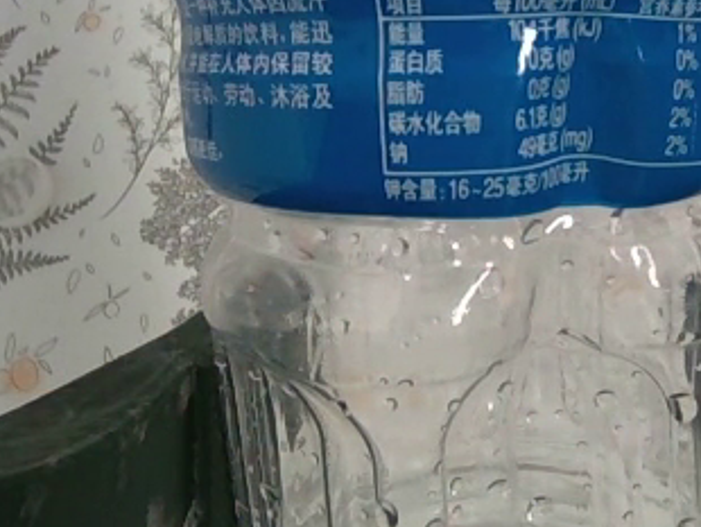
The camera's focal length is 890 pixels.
Input: In terms of distance from the camera, does the point at (x=557, y=7) exceed the point at (x=152, y=415)? Return a boolean.
Output: False
Input: If you measured from the camera, would the point at (x=10, y=59) or the point at (x=5, y=516) be closer?
Output: point at (x=5, y=516)
Input: What distance is the point at (x=390, y=234) from the camera at? In centimeters, please.
Output: 7.4
Input: Work out how far the point at (x=329, y=473) is from the camera's viewpoint. In centimeters, please.
Output: 8.7
Input: What's the depth of the point at (x=130, y=317) in this frame? In centimeters, please.
Output: 38.6
Input: Work out how far the point at (x=329, y=473) is from the point at (x=130, y=317). In centimeters, please.
Output: 31.2
